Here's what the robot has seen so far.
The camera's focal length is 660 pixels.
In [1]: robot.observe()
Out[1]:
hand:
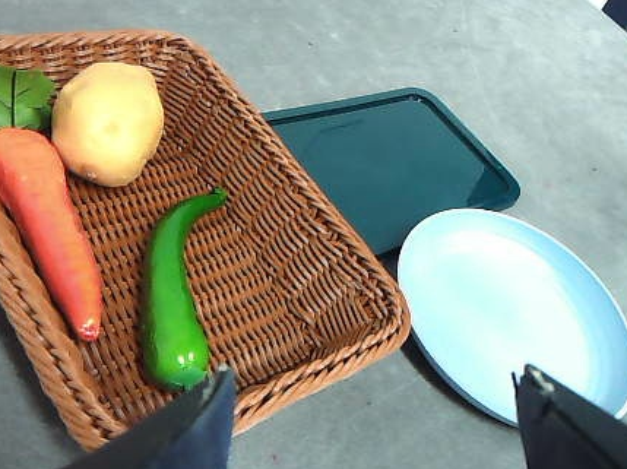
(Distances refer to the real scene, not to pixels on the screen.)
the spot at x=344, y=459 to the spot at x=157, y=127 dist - 0.234 m
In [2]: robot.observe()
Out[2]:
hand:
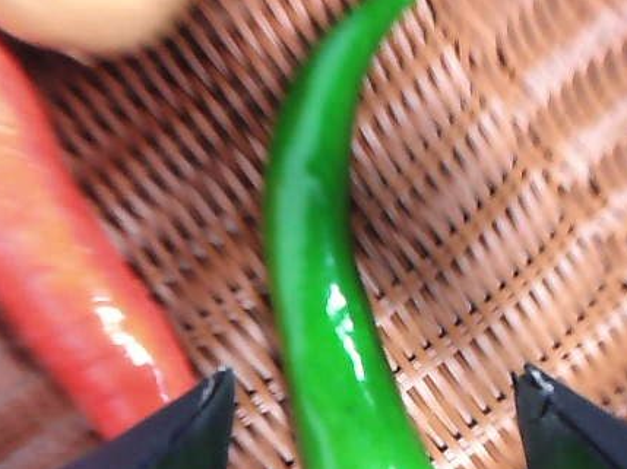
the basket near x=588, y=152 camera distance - 0.167 m
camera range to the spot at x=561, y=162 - 0.174 m
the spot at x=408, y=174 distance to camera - 0.179 m
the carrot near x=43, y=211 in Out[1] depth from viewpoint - 0.378 m
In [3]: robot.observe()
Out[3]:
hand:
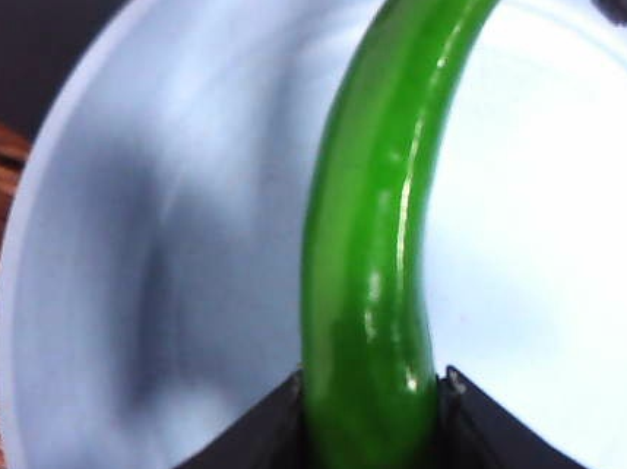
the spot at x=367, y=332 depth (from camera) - 0.115 m
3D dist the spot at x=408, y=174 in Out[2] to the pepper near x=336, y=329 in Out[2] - 0.051 m
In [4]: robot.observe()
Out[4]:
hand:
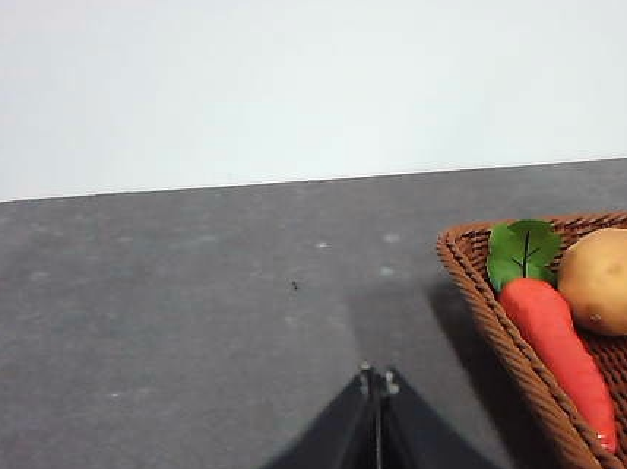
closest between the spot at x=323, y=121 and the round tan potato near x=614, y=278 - The round tan potato near x=614, y=278
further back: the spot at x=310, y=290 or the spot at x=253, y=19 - The spot at x=253, y=19
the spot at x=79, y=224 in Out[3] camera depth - 0.166 m
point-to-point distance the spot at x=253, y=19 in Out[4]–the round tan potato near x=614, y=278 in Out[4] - 0.469 m
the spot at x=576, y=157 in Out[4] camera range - 0.798 m
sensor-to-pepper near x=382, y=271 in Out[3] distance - 0.117 m
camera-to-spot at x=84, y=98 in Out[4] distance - 0.714 m
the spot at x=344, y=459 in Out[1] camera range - 0.379 m
